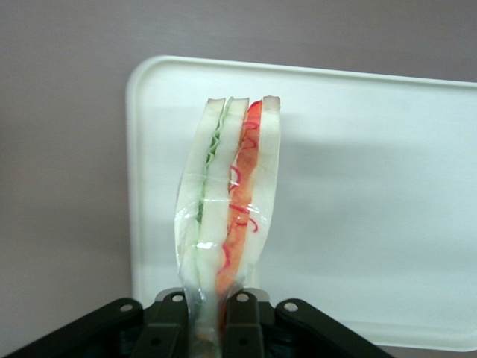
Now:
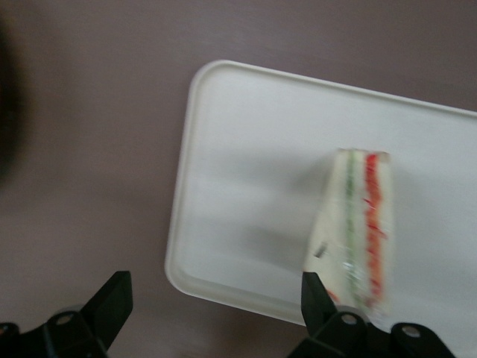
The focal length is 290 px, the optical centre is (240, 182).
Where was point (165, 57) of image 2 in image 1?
[92, 61]
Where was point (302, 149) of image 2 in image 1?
hidden
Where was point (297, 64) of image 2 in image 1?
[248, 50]
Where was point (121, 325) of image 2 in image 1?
on the gripper
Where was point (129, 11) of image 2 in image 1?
[35, 8]
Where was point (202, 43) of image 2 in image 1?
[133, 39]
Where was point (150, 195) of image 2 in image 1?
[105, 222]
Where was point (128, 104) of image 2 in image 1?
[58, 121]
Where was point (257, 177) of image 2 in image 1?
hidden
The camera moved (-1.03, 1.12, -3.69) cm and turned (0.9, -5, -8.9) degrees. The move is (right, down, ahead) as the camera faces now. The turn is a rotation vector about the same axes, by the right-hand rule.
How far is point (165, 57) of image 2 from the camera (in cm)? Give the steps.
Same point in image 1: (92, 61)
Lens distortion: small
Corrected for the turn = (92, 61) rotated by (-0.9, 5, 8.9) degrees = (142, 52)
Parallax in x = 142 - 165 = -23 px
Pixels from centre = 142 - 240 = -98 px
Depth = (focal length × move right - pixels from centre × move ahead) / parallax = (290 × (-1.03) - (-98) × (-3.69)) / (-23) = (-298.7 - 361.62) / (-23) = -660.32 / (-23) = 28.7 cm
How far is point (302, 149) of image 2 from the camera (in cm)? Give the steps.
Same point in image 1: hidden, so can't triangulate
Depth by eye ≈ 29.1 cm
